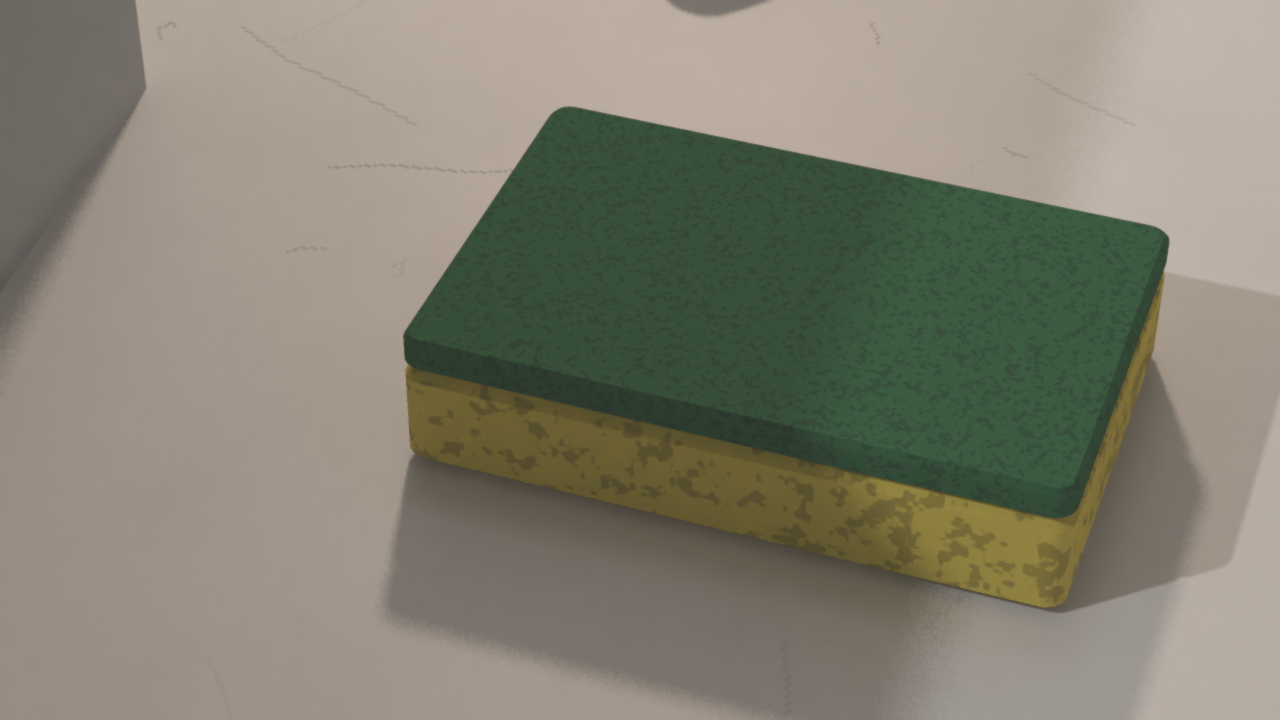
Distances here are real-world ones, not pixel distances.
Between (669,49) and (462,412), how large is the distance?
12.9 centimetres

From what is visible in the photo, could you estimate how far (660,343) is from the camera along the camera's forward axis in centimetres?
45.0

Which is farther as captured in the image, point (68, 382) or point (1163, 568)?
point (68, 382)

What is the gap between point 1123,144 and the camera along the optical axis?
53.5 centimetres

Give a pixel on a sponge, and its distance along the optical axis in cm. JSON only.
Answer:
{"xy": [793, 351], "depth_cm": 44.9}

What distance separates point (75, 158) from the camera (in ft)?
1.713

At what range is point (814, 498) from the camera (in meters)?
0.441

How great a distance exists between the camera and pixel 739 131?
0.538m

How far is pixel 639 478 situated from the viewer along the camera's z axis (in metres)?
0.451

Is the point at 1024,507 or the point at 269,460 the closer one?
the point at 1024,507

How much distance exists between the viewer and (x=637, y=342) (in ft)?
1.478

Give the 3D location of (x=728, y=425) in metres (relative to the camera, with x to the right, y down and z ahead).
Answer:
(0.013, 0.010, 0.438)

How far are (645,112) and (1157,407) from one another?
0.390 feet

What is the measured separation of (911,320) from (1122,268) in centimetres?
3.7

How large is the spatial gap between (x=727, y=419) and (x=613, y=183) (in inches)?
2.43

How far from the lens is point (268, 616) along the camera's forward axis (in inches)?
17.30

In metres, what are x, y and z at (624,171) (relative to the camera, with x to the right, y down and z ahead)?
(-0.003, -0.031, 0.485)
